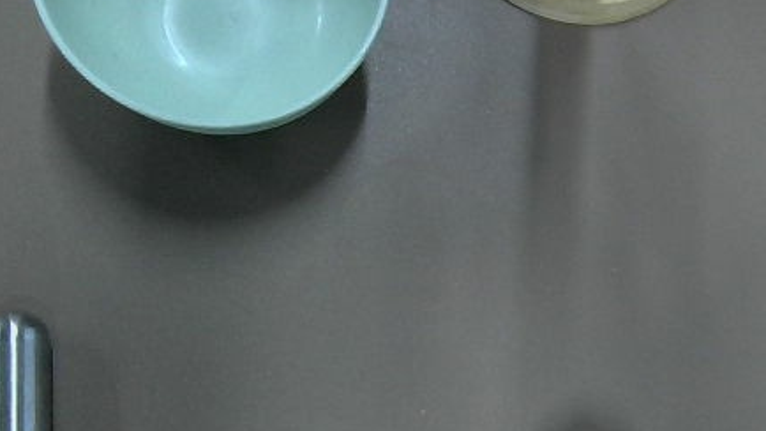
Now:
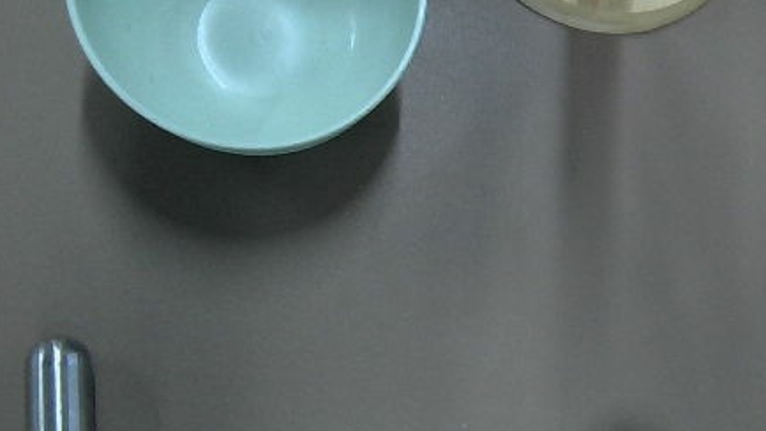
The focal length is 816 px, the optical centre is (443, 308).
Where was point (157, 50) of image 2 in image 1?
[123, 28]
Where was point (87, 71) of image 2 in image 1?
[49, 46]
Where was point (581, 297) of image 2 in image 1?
[544, 286]
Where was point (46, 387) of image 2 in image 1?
[2, 362]
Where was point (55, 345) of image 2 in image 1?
[12, 319]
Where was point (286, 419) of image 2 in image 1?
[245, 400]
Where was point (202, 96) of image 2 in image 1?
[167, 75]
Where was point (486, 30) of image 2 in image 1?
[455, 18]
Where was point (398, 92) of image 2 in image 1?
[363, 76]
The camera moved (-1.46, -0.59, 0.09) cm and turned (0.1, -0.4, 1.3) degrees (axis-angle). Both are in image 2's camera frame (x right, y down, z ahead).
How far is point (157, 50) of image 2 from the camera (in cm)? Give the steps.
Same point in image 1: (123, 28)
Lens distortion: small
With the camera's turn undone = (123, 28) rotated by (-0.1, 0.4, -1.3) degrees = (124, 38)
Shift in x = 124 - 157 = -33 px
Pixels from centre = 124 - 443 = -319 px
Depth = (focal length * move right - pixels from centre * move ahead) / shift = (816 * (-1.46) - (-319) * 0.09) / (-33) = (-1191.36 - (-28.71)) / (-33) = -1162.65 / (-33) = 35.2 cm
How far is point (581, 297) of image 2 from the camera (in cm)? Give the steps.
Same point in image 1: (544, 286)
Lens distortion: small
With the camera's turn undone = (544, 286) rotated by (-0.1, 0.4, -1.3) degrees = (549, 285)
Shift in x = 549 - 581 = -32 px
Pixels from centre = 549 - 443 = 106 px
Depth = (focal length * move right - pixels from centre * move ahead) / shift = (816 * (-1.46) - 106 * 0.09) / (-32) = (-1191.36 - 9.54) / (-32) = -1200.9 / (-32) = 37.5 cm
